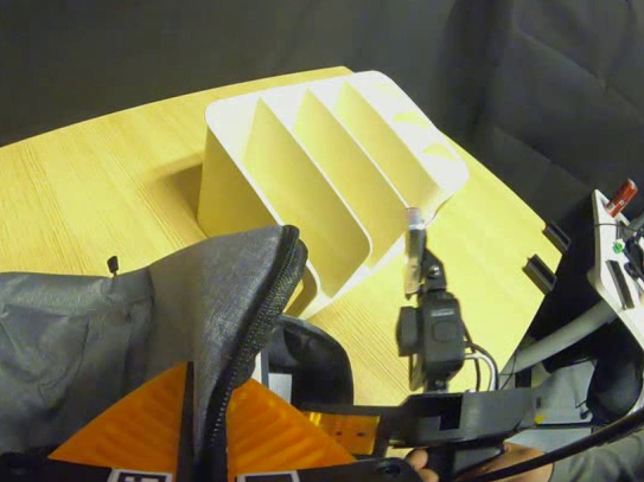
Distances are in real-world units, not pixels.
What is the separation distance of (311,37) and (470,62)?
2.299 ft

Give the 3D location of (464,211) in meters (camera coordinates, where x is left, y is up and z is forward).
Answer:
(-0.296, 0.061, 0.739)

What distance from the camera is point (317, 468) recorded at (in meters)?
0.076

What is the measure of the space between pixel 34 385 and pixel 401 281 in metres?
0.501

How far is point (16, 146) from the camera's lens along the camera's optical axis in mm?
437

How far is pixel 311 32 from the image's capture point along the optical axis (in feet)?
2.488

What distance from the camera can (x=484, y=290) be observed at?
62.8 centimetres

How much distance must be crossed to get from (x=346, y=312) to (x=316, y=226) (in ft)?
0.474

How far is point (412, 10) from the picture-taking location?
961 mm

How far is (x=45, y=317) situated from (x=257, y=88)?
67.6cm

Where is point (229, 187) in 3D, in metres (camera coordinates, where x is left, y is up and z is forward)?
(0.098, 0.065, 0.395)

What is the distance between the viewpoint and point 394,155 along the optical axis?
52.7cm

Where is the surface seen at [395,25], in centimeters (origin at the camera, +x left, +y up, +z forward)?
(-28.0, 71.3, 97.1)

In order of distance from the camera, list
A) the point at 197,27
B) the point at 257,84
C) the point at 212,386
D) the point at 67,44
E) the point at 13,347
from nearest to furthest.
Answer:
the point at 212,386 → the point at 13,347 → the point at 67,44 → the point at 197,27 → the point at 257,84

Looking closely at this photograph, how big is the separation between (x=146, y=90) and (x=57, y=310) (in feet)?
1.567

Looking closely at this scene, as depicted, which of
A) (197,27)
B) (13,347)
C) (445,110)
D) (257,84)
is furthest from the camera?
(445,110)

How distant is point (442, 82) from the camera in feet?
4.041

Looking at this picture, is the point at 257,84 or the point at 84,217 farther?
the point at 257,84

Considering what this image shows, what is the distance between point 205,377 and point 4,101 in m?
0.558

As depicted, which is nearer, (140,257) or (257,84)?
(140,257)

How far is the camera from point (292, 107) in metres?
0.486

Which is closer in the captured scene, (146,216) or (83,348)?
(83,348)

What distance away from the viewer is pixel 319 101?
0.483 metres
